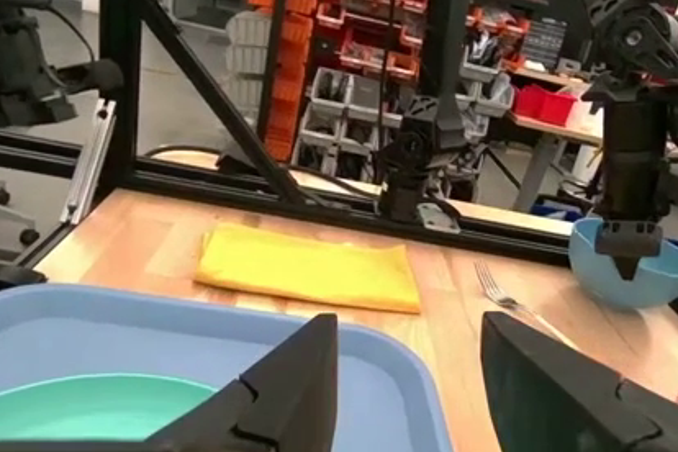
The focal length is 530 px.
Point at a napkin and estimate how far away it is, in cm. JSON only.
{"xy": [257, 261], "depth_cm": 54.7}
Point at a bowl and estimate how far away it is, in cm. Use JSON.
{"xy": [624, 297], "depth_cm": 61.1}
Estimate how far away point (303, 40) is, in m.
2.405
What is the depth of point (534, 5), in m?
2.044
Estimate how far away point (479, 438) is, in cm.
39.9
